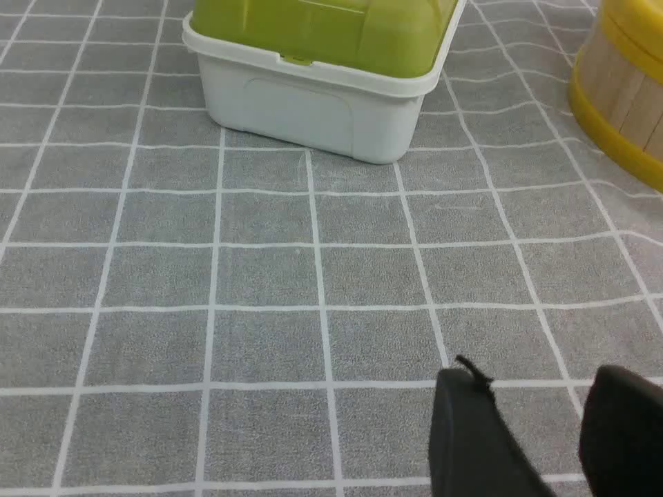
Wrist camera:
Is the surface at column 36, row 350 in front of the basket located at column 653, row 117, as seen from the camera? Yes.
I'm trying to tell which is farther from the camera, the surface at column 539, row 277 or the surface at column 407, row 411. In terms of distance to the camera, between the surface at column 539, row 277 and the surface at column 407, row 411 the larger belongs to the surface at column 539, row 277.
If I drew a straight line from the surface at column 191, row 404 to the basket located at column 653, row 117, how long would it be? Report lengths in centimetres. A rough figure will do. Going straight from the surface at column 191, row 404 to the basket located at column 653, row 117 covers 27 cm.
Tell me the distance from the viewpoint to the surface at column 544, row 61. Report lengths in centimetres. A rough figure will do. Along the camera's viewing axis, the surface at column 544, row 61 is 45 cm out.
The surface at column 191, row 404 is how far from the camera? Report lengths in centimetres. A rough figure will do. The surface at column 191, row 404 appears at a camera distance of 23 cm.
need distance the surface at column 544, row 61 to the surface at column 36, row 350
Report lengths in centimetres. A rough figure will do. Straight-line distance, the surface at column 544, row 61 to the surface at column 36, row 350: 38 cm.
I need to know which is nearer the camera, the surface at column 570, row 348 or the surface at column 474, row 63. For the surface at column 570, row 348 versus the surface at column 474, row 63, closer to the camera is the surface at column 570, row 348.
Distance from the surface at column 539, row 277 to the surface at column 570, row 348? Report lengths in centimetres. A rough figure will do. The actual distance between the surface at column 570, row 348 and the surface at column 539, row 277 is close to 4 cm.
